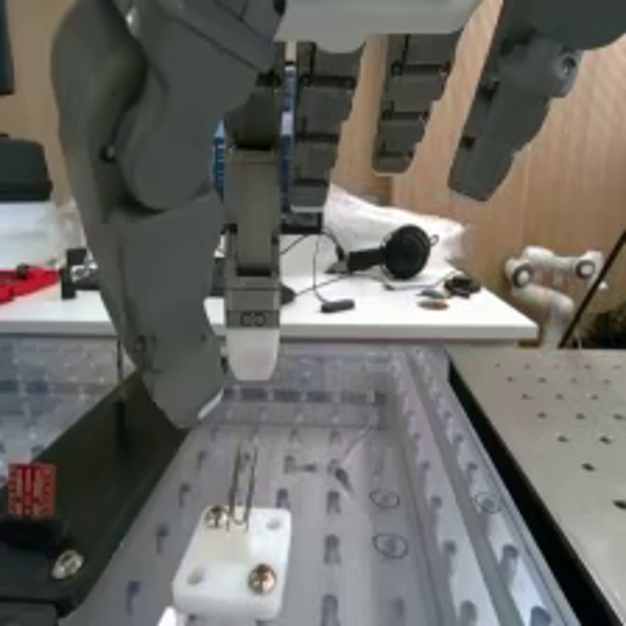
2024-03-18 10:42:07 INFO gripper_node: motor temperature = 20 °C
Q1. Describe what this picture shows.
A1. A grey robotic hand hangs over a clear tray area holding a small white block with screws and thin metal pins, with a white table, headphones and a white robot arm in the background.

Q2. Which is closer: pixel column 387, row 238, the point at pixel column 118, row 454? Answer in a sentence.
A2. The point at pixel column 118, row 454 is closer to the camera.

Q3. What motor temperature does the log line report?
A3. 20 °C

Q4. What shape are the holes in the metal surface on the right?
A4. Small and round

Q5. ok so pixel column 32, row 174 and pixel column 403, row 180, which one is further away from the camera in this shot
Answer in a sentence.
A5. Pixel column 403, row 180 is more distant.

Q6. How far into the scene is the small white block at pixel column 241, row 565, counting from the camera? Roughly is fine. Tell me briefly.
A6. Depth: 0.14 metres.

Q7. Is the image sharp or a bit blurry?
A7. A bit blurry

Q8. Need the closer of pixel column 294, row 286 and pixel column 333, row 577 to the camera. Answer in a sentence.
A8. The closer one is pixel column 333, row 577.

